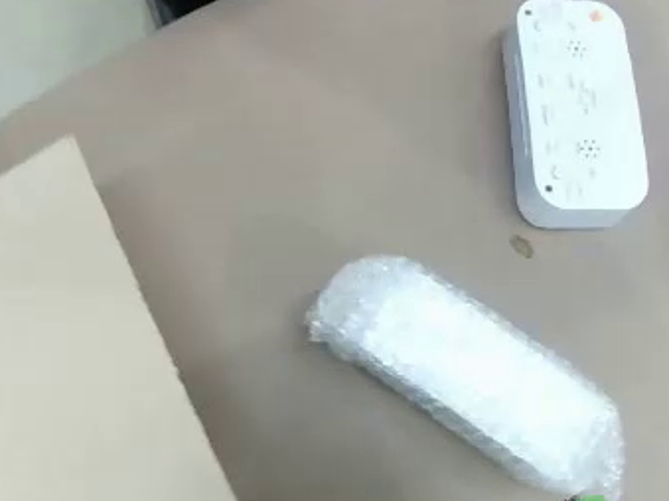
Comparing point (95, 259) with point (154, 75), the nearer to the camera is point (95, 259).
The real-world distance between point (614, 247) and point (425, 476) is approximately 184 mm.
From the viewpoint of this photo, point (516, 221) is 430 mm away.
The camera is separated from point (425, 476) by 400 mm.
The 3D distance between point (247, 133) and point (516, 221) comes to 175 mm.
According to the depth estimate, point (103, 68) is 458 mm from the camera.
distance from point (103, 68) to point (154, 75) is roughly 38 mm
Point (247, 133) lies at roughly 445 mm from the camera.
